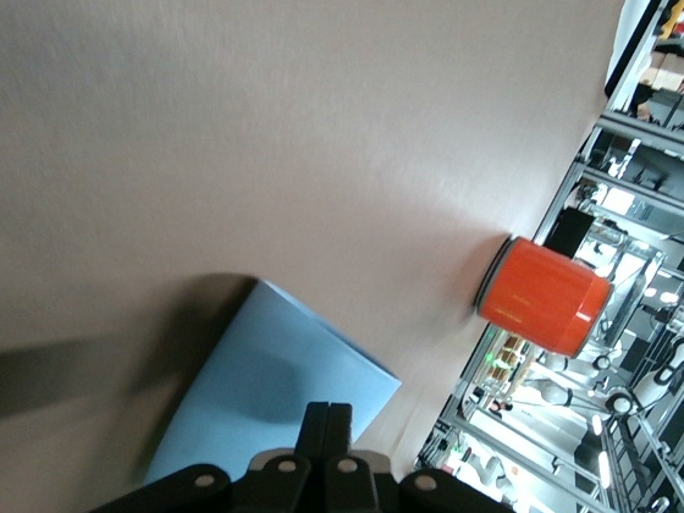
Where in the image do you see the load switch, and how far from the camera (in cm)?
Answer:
I can't see the load switch here.
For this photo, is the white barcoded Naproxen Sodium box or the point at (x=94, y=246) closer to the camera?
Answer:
I don't see the white barcoded Naproxen Sodium box anywhere in the frame.
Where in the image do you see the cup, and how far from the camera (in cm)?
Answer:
(x=544, y=297), 85 centimeters
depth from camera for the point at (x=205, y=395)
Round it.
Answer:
21 centimeters.
